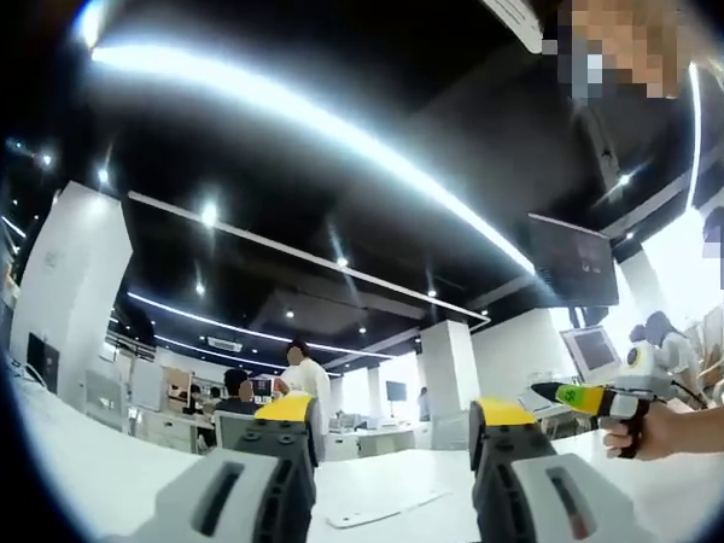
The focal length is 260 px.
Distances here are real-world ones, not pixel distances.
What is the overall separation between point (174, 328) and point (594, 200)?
8.590 meters

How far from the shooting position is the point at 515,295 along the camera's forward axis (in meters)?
3.941

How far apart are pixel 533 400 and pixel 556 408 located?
0.271 meters

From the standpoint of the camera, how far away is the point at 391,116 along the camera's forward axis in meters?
1.785

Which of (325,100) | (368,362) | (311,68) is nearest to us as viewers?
(311,68)

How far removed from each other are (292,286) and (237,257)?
96.4cm

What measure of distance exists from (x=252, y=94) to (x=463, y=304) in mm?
4400

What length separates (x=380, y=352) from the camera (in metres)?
5.614

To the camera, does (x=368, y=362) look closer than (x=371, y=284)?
No

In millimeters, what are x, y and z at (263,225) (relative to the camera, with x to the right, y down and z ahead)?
(-1140, -533, 2745)

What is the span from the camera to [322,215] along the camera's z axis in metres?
2.680

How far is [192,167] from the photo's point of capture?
1994 millimetres

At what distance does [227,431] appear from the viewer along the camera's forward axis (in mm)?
1222

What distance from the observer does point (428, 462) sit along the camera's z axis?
685mm

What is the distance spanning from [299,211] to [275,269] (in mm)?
1111

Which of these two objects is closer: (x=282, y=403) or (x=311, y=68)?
(x=282, y=403)

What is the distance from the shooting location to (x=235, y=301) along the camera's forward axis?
13.272 feet

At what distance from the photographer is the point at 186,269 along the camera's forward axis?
3.281 meters

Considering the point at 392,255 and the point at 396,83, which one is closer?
the point at 396,83

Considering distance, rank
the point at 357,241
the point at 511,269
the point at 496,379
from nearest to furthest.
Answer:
the point at 357,241 → the point at 511,269 → the point at 496,379

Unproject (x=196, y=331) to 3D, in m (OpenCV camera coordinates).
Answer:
(-4.072, 1.383, 5.089)

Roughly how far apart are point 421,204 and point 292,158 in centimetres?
138.1

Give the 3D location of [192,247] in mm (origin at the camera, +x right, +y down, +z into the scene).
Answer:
(-2347, -335, 2921)
